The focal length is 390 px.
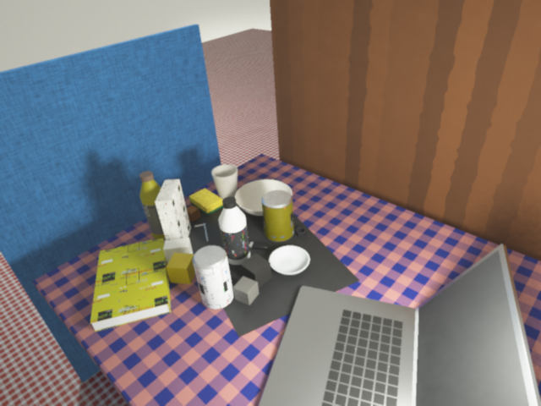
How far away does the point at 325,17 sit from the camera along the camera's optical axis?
3.430 feet

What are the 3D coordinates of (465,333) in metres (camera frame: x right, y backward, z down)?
(0.290, -0.578, 0.194)

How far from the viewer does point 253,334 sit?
2.440ft

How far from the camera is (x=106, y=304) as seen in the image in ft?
2.613

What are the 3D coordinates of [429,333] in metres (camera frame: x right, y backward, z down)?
(0.272, -0.662, 0.223)

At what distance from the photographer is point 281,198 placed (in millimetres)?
918

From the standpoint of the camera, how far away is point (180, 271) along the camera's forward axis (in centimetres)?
84.4

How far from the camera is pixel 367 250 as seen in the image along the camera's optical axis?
0.912m

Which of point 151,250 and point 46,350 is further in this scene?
point 46,350

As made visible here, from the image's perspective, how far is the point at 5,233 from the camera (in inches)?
41.89

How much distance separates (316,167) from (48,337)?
1.320 meters

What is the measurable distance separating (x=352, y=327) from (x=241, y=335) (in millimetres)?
210

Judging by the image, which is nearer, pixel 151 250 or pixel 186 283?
pixel 186 283

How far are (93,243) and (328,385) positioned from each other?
944 millimetres

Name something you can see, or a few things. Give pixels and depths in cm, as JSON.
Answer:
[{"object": "bottle", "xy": [149, 203], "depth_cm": 93.5}, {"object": "block", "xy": [177, 247], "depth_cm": 89.1}, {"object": "cube", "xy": [246, 290], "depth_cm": 78.6}, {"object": "sponge", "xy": [206, 201], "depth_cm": 107.9}]

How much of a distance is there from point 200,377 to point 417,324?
1.320 ft

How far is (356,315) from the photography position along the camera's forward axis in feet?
2.447

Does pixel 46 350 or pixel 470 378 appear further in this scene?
pixel 46 350
